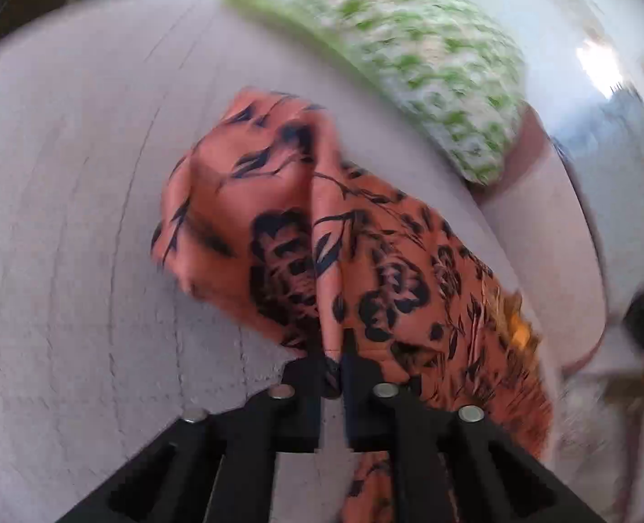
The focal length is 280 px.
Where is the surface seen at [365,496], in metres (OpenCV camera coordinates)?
(0.027, 0.152, 0.131)

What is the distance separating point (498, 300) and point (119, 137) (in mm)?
462

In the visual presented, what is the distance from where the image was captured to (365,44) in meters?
0.251

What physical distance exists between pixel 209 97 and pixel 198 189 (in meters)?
0.121

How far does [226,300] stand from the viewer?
0.402 ft

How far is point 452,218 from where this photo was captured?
36.6 centimetres

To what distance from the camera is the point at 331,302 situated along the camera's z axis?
0.118 metres

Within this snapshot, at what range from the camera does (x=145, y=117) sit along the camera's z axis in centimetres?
15.0

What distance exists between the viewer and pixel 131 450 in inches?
3.64

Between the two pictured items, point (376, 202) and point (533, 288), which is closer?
point (376, 202)

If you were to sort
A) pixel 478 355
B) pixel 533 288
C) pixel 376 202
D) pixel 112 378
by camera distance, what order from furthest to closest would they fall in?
pixel 533 288 → pixel 478 355 → pixel 376 202 → pixel 112 378

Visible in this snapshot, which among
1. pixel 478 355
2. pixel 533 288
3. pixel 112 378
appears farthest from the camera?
pixel 533 288

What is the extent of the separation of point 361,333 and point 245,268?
2.66 inches

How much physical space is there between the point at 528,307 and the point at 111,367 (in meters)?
0.770

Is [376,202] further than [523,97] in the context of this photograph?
No

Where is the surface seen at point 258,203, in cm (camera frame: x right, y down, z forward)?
(-3.2, -2.9, 13.4)

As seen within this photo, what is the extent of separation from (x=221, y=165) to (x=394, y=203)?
16.1cm

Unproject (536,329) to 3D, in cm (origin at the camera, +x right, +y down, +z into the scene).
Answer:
(56.0, 17.9, 55.7)

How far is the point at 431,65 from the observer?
0.260 m

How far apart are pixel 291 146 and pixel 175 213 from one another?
0.067m

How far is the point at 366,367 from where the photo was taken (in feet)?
0.308

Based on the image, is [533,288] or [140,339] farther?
[533,288]

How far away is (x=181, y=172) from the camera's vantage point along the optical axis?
125 millimetres
